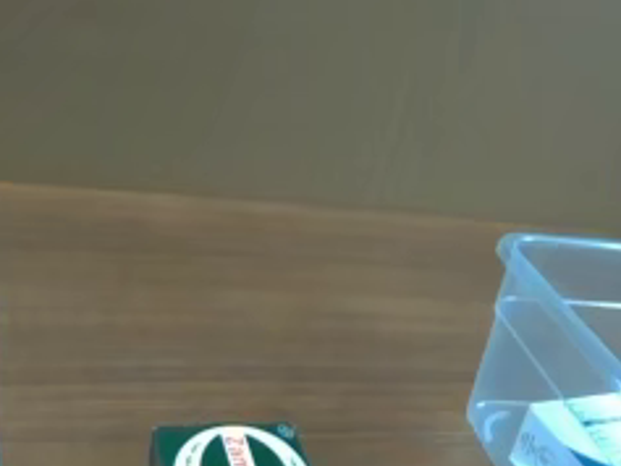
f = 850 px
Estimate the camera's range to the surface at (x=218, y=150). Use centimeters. 61.2 cm
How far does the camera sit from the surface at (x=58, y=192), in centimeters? 58.6 cm
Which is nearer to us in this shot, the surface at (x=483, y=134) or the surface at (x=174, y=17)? The surface at (x=174, y=17)
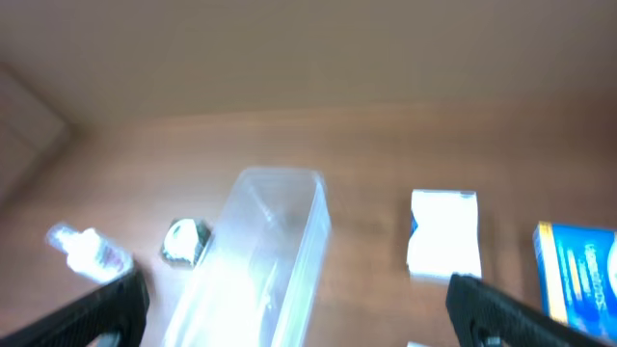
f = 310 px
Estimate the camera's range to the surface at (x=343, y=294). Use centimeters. 42.7 cm
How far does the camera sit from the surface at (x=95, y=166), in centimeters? 81.4 cm
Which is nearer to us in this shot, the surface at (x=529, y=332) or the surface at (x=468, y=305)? The surface at (x=529, y=332)
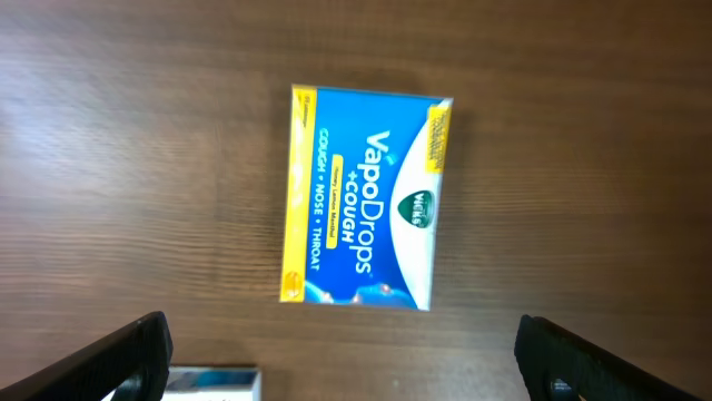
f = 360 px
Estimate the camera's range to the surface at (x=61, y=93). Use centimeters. 20.4 cm
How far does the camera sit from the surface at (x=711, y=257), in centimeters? 23.7 cm
